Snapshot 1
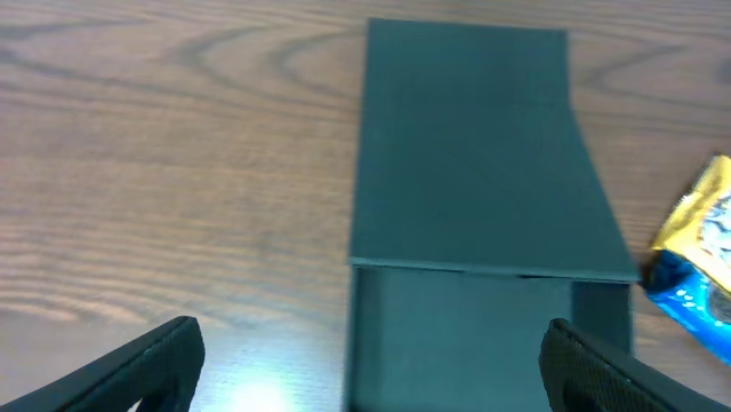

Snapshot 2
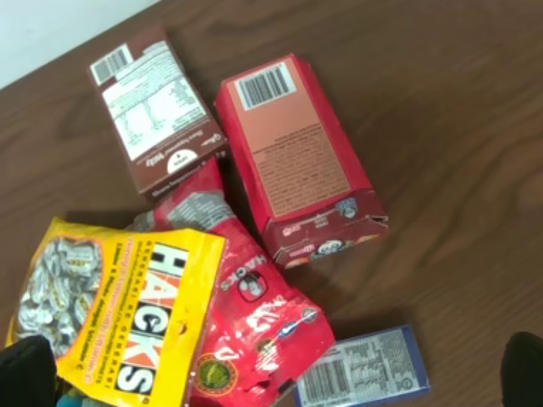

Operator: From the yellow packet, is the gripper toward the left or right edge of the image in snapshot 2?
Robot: right
